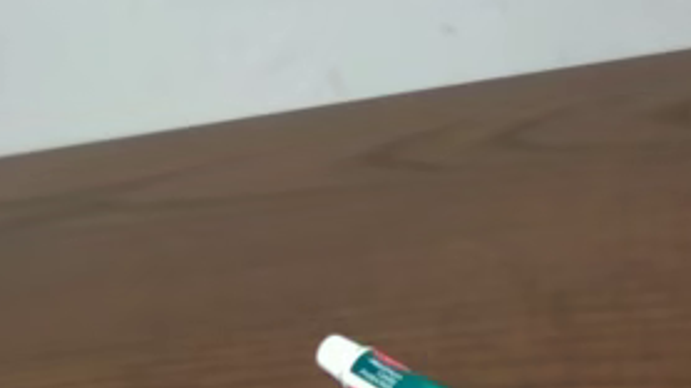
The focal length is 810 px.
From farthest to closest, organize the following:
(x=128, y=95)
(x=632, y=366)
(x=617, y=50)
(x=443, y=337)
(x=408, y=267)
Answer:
(x=128, y=95) > (x=617, y=50) > (x=408, y=267) > (x=443, y=337) > (x=632, y=366)

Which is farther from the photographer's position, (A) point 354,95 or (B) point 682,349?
(A) point 354,95

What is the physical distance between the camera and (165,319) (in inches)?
16.91

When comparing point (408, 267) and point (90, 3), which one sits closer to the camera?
point (408, 267)

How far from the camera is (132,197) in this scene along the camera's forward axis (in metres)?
0.558

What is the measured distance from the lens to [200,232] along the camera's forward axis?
0.500 meters

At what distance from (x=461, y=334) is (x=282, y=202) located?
7.14 inches

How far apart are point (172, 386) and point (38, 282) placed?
5.93 inches

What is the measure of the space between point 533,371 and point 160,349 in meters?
0.186

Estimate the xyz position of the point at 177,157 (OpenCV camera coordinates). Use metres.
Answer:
(-0.118, -0.025, 0.599)

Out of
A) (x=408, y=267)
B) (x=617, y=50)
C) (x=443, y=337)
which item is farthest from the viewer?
(x=617, y=50)

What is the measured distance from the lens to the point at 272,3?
592 millimetres

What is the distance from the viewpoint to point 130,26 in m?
0.607

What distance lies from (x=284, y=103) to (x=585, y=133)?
23.5 centimetres

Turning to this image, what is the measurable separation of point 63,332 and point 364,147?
0.734 ft

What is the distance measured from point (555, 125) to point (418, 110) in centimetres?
10.6

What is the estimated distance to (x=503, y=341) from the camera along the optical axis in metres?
0.356

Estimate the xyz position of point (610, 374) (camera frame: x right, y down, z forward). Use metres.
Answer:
(0.111, 0.075, 0.325)

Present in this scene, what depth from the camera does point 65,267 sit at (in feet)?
1.633

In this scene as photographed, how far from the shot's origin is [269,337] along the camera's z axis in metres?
0.397

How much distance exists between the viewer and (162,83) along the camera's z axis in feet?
2.061

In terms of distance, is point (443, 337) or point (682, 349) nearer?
point (682, 349)

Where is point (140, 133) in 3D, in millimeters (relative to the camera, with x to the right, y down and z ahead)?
(-157, -46, 651)
